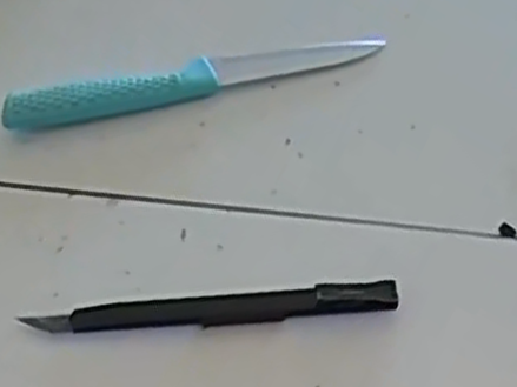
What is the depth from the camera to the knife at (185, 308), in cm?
36.7
